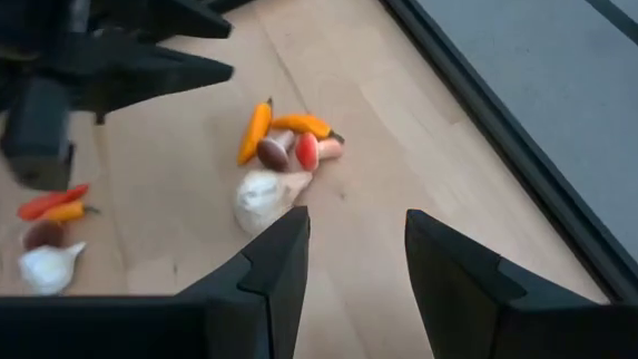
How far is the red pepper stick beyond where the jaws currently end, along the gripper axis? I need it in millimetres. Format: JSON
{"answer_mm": 159}

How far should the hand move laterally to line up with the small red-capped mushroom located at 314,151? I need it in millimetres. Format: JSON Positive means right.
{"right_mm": -21}

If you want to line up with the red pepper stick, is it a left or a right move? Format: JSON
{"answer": "left"}

